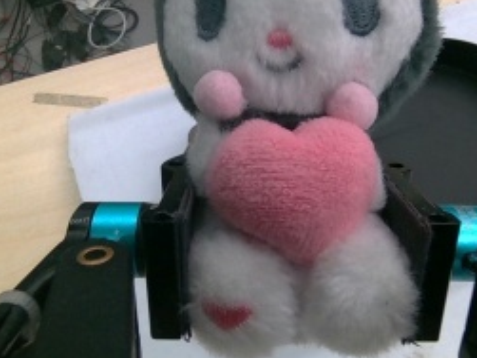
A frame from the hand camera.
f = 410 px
Estimate depth: the plush toy located at (299, 27).
a. 63 mm
b. 29 mm
a. 63 mm
40 mm wide hole, the pink heart located at (293, 179) pass or not
a. Yes
b. No
a. Yes
How far is the plush toy located at (299, 27) to the pink heart located at (293, 179)? Give it in mm.
24 mm
Where along the depth axis is the pink heart located at (293, 179), counting from the camera?
a. 56 mm
b. 130 mm
c. 86 mm
d. 37 mm
a. 56 mm
